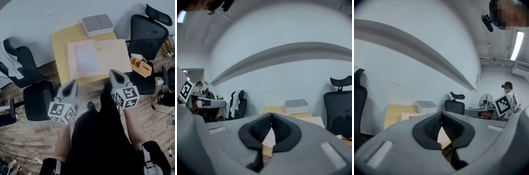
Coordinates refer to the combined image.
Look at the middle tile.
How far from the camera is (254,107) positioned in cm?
97.3

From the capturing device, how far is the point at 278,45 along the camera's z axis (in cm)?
48.7

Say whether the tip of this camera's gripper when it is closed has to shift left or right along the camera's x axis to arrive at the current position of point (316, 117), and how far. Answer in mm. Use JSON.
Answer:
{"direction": "right", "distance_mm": 460}

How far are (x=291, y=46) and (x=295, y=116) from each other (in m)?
0.826

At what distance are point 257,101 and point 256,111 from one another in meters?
0.225

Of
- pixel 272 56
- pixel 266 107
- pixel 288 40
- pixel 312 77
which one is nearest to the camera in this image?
pixel 288 40

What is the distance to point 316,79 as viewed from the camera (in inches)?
19.41

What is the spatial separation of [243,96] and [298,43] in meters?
1.244

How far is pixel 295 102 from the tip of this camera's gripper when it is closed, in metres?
0.617

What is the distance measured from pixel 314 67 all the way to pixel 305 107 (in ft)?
1.848

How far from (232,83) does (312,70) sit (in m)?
1.567

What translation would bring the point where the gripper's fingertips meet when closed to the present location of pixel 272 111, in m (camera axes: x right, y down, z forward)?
(0.093, 0.279, 0.567)

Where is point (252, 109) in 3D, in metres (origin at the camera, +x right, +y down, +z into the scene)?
(-0.244, 0.442, 0.996)

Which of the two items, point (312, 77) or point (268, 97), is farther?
point (268, 97)

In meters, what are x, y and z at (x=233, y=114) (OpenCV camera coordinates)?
(-0.562, 0.472, 0.810)

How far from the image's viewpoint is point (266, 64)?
2.463 feet

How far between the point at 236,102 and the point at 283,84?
835mm

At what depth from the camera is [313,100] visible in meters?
0.543

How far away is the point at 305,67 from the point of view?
54.1 cm

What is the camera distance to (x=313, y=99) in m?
0.542

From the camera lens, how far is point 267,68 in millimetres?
757

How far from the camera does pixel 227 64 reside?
2.949ft

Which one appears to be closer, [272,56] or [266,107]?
[272,56]

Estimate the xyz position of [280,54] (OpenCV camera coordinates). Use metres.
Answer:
(0.219, -0.476, 0.648)

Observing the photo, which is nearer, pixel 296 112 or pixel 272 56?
pixel 296 112

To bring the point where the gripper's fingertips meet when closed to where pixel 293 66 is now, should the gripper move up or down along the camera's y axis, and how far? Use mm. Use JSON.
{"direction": "up", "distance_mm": 342}

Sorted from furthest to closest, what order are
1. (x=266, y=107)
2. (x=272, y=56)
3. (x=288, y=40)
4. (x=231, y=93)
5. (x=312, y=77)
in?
(x=231, y=93) → (x=266, y=107) → (x=272, y=56) → (x=312, y=77) → (x=288, y=40)
